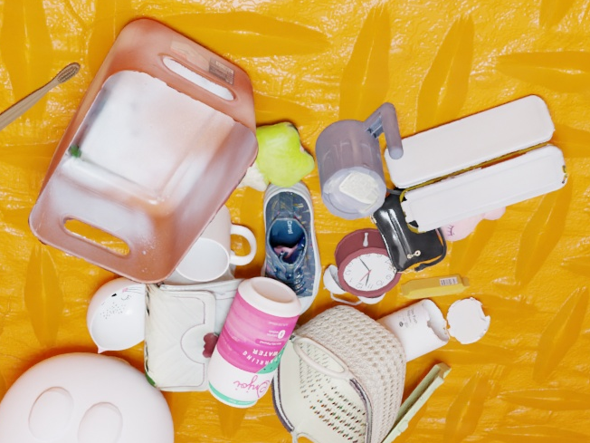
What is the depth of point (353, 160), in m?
0.981
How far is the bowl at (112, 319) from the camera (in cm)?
118.8
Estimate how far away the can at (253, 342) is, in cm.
111.6
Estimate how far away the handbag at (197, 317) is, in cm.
118.0
